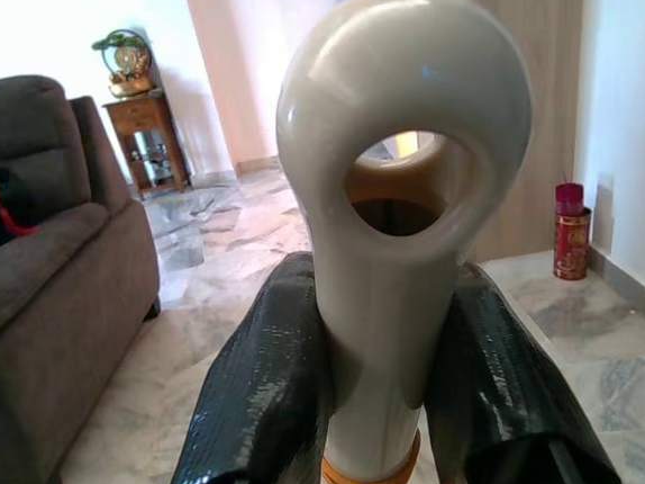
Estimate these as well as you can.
camera-to-spot at (x=392, y=478) distance	10cm
line length the spot at (x=420, y=383) to the spot at (x=392, y=478)	4cm
range to the spot at (x=420, y=383)	8cm
the spot at (x=393, y=310) distance from viewpoint	6cm
camera proximity the spot at (x=643, y=321) vs the spot at (x=406, y=168)	the spot at (x=406, y=168)
the spot at (x=579, y=415) distance to camera	6cm
camera range to the spot at (x=365, y=411)	8cm
